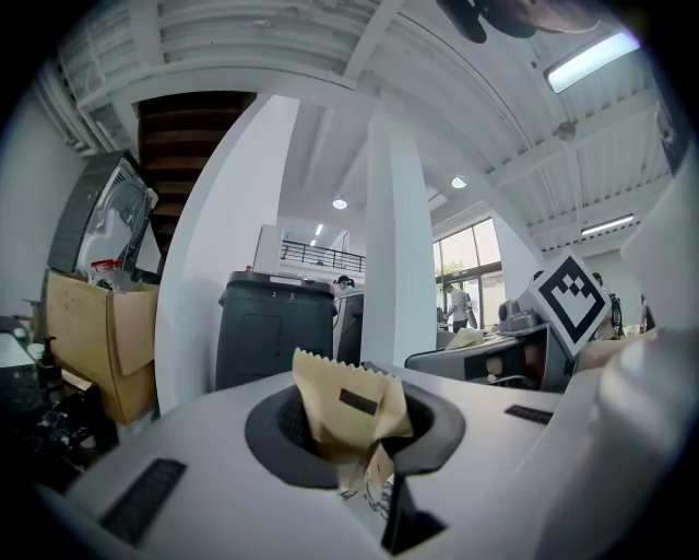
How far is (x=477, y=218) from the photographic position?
15.585 feet

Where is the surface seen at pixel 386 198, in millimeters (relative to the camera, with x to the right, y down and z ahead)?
(165, -362, 664)

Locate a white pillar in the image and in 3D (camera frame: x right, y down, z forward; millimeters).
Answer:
[399, 242], at (185, -142, 573)

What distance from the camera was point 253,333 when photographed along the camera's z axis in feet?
2.000

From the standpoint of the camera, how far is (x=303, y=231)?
6034mm

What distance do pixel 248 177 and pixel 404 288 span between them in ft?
4.159

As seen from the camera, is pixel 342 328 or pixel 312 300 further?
pixel 342 328

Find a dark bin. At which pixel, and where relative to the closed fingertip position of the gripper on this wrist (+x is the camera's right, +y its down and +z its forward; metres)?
(272, 328), offset (-0.325, 0.145, 0.533)

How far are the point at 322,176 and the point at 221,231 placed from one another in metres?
5.128

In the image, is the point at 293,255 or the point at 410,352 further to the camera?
the point at 293,255

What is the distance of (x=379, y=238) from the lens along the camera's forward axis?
682 mm

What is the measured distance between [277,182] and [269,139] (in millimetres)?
1291

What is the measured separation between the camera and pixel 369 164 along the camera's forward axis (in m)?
0.889

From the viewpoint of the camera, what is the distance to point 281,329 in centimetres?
65.8

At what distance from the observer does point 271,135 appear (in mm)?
1135

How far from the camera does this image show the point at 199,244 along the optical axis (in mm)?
556

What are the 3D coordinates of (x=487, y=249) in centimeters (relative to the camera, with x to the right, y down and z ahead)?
(484.1, -109.9, 466.6)

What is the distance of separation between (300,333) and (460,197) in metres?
6.683

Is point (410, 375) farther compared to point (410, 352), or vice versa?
point (410, 352)
